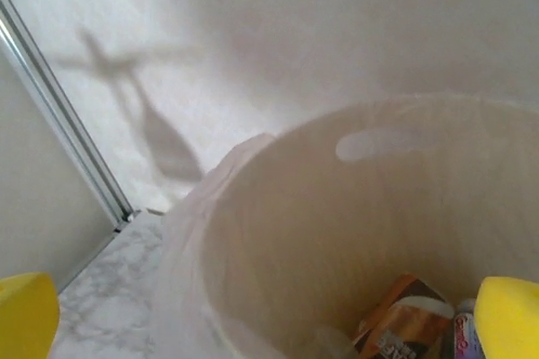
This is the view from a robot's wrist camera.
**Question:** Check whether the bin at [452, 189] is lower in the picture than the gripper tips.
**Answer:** no

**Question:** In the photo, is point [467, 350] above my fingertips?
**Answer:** no

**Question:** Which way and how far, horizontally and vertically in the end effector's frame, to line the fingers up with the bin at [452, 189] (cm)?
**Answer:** 16.9 right, 13.6 down

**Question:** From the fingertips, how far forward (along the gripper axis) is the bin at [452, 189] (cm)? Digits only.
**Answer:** 26.2

